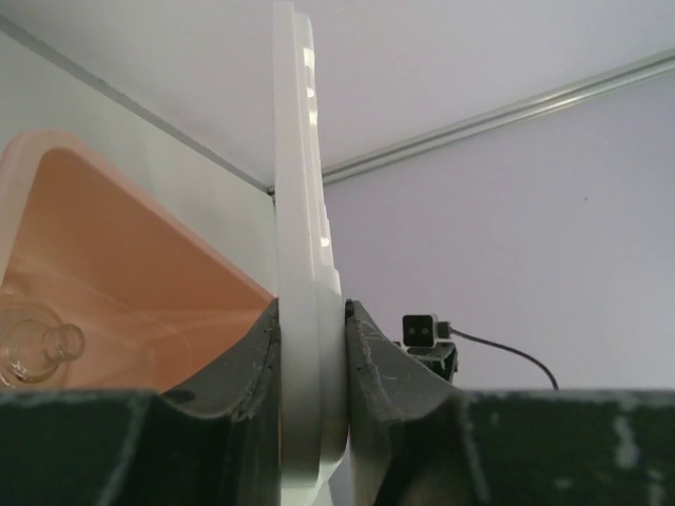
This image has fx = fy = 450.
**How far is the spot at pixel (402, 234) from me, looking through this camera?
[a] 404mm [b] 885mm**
b

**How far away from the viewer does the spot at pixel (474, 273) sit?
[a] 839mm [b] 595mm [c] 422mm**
a

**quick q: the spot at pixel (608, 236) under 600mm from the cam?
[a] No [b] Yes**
a

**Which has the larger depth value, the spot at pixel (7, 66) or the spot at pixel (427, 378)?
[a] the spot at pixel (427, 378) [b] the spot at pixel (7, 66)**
b

